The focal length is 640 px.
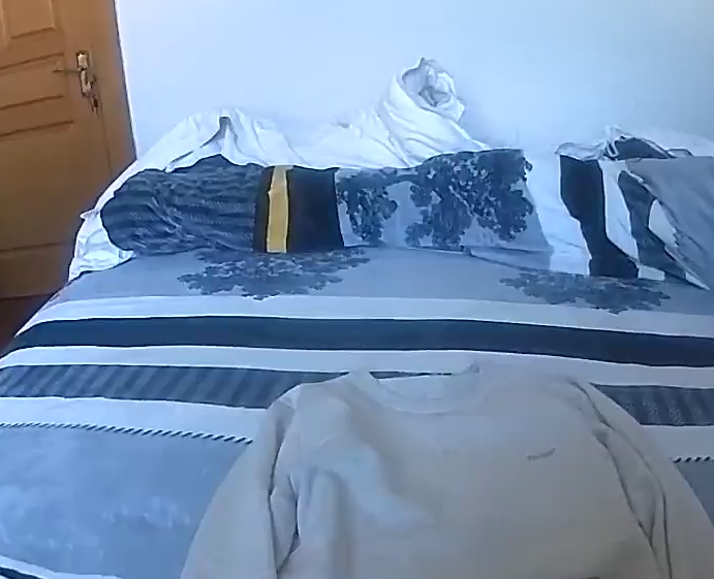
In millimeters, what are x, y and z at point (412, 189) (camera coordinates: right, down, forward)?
(116, -207, 1300)

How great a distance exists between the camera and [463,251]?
1264mm

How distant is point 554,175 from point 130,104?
1567 millimetres

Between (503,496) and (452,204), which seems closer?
(503,496)

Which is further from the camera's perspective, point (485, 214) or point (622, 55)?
point (622, 55)

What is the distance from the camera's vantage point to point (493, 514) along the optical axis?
1.878 ft

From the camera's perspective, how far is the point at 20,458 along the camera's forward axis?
0.686 m

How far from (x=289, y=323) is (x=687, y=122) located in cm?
186.8

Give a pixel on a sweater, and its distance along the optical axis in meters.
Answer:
(460, 531), 0.552 meters

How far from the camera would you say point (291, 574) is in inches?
19.67

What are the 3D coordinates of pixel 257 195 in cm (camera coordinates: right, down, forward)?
(-19.8, -19.5, 128.5)

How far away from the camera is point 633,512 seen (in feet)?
1.868

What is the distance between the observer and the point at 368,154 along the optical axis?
5.048 ft

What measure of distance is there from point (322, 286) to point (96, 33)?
1555 millimetres

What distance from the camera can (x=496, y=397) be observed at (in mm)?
759

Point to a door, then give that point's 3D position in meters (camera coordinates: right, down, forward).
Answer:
[5, 43], at (-1.282, -0.995, 2.033)

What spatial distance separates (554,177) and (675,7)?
4.316ft

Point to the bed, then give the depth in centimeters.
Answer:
[109,467], 67.1 centimeters

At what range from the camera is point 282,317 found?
1.034 metres

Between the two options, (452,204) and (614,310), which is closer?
(614,310)
